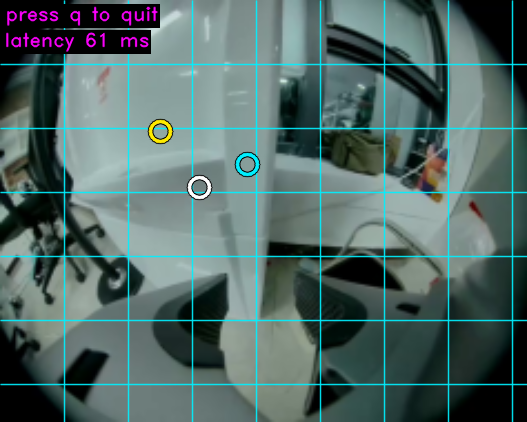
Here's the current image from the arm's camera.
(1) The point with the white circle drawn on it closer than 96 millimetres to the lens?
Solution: Yep.
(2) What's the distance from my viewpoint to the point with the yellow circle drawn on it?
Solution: ~73 millimetres.
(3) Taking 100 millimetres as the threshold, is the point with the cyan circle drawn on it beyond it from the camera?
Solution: Nope.
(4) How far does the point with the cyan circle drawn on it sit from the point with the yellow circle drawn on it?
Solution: ~86 millimetres.
